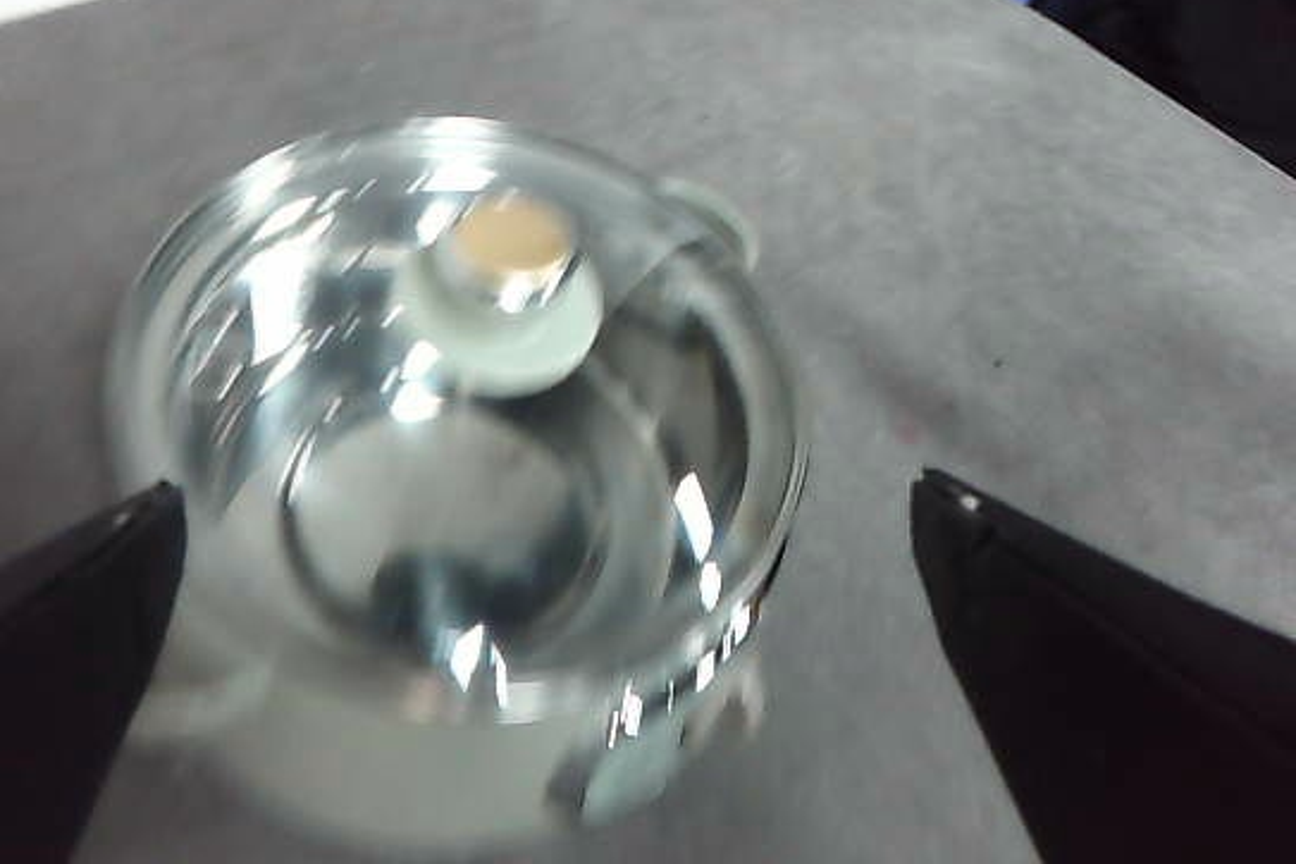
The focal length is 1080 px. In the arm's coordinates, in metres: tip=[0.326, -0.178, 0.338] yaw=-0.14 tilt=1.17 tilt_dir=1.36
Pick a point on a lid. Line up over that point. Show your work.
Lid: at (461, 437)
Where the gripper would land: below the picture
Gap right in the picture: about 0.003 m
Gap up in the picture: about 0.245 m
Picture right, in the arm's axes = (cos(yaw), sin(yaw)) = (cos(-0.14), sin(-0.14)) = (0.990, -0.140)
Picture up, in the arm's axes = (-sin(yaw), cos(yaw)) = (0.140, 0.990)
Move = gap right * picture right + gap up * picture up = 0.003 * (0.990, -0.140) + 0.245 * (0.140, 0.990) = (0.037, 0.242) m
Goal = tip + move = (0.326, -0.178) + (0.037, 0.242) = (0.363, 0.064) m
Distance to move = sqrt(0.037^2 + 0.242^2) = 0.245 m
Lined up before moving (within 0.02 m)? 0.245 >= 0.02, so no
